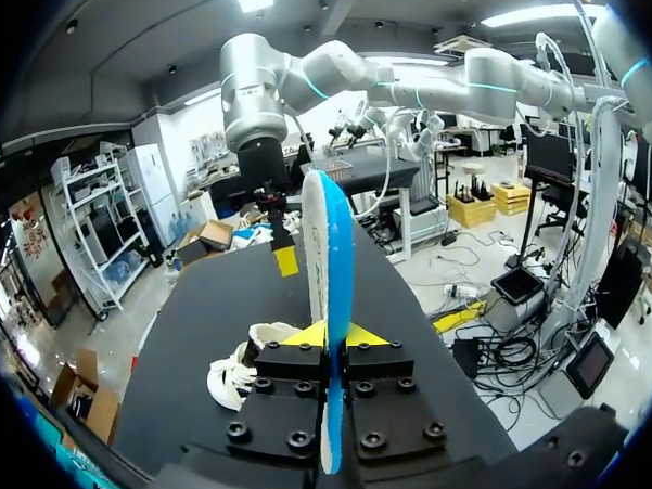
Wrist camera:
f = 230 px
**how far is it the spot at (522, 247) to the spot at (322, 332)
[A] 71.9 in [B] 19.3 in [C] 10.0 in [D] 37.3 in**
[A] 71.9 in

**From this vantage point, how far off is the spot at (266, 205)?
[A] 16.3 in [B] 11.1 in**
[B] 11.1 in

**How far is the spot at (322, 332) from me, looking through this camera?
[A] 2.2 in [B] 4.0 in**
[B] 4.0 in

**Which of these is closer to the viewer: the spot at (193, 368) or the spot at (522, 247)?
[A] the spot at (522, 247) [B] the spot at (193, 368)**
[B] the spot at (193, 368)

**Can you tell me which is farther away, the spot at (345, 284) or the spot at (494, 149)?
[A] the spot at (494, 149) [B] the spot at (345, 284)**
[A] the spot at (494, 149)

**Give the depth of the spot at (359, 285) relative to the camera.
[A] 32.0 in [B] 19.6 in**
[B] 19.6 in

